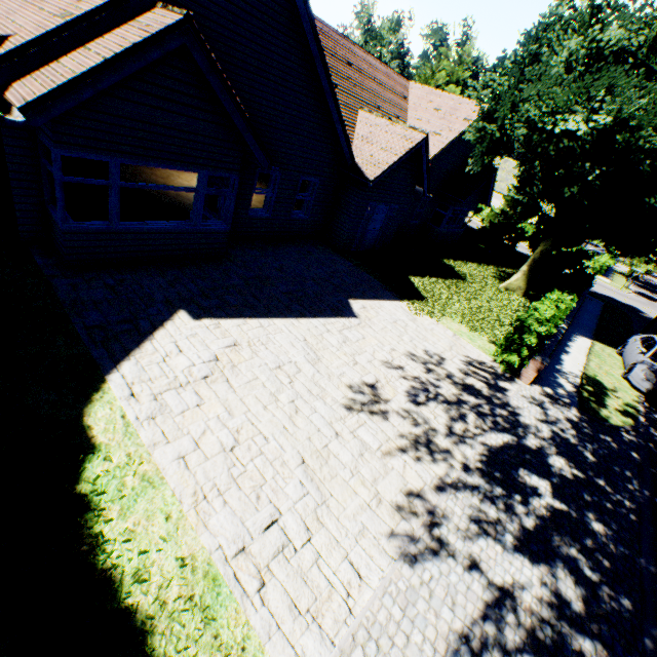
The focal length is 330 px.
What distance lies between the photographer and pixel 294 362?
753 centimetres

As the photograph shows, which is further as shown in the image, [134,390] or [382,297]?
[382,297]

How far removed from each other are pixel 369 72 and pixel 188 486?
19765mm

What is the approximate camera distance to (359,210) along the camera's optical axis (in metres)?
14.1

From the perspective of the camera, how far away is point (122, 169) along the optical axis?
13961 mm

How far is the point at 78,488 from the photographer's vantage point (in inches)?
165

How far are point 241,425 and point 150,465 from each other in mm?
1485

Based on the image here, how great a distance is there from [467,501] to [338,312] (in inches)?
234

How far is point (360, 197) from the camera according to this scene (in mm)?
13602

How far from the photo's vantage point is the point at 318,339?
28.3 ft

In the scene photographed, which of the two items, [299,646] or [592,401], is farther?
[592,401]

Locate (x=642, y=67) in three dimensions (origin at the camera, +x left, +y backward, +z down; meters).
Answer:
(-12.61, -13.21, -10.51)

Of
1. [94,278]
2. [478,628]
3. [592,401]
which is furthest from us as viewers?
[592,401]

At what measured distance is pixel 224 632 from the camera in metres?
3.55

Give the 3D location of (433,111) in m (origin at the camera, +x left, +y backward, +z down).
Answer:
(-5.96, -18.59, -12.29)

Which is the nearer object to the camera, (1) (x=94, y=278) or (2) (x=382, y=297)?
(1) (x=94, y=278)

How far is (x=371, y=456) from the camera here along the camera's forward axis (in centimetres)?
611

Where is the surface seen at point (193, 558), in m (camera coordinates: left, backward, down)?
(1.64, -3.98, 2.79)

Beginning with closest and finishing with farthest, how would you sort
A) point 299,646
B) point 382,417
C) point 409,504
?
1. point 299,646
2. point 409,504
3. point 382,417

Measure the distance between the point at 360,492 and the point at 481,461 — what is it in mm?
3097

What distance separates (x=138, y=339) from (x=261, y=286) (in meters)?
4.02

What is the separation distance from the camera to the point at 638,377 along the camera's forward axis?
1248cm

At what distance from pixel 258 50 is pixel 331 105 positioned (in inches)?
113
